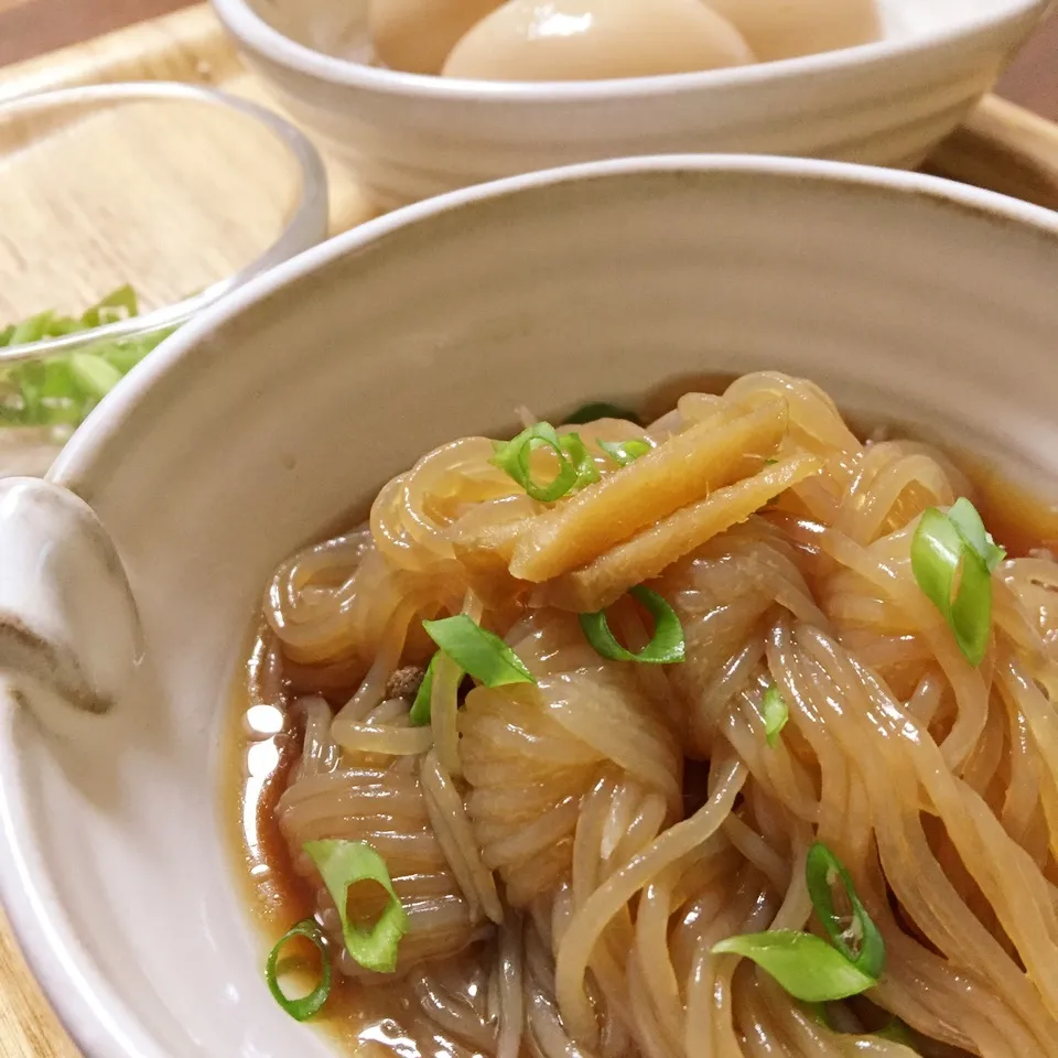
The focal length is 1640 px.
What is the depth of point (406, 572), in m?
0.21
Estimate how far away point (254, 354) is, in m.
0.22
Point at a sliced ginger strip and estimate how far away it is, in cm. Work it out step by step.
Location: (673, 537)
Opposite edges: (554, 605), (814, 457)
Span in pixels = sqrt((814 - 554)**2 + (605 - 457)**2) = 299 px
True span ~ 3.5 cm
Depth = focal length * true span / span in pixels = 1640 * 3.5 / 299 = 19.2 cm
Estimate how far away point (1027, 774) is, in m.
0.19
